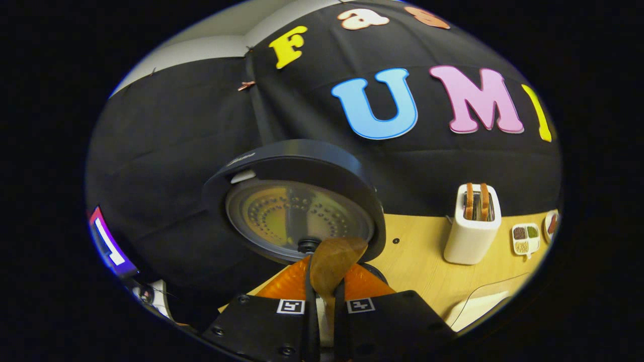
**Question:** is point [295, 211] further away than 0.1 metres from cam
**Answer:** Yes

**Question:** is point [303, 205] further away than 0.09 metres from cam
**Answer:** Yes

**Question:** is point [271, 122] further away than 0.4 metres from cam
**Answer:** Yes

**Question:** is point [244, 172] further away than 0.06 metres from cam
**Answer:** Yes

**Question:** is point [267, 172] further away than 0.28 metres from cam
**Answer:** No

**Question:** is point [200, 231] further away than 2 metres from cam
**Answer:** No

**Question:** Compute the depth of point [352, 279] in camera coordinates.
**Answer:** The camera sees point [352, 279] at a depth of 0.09 metres.

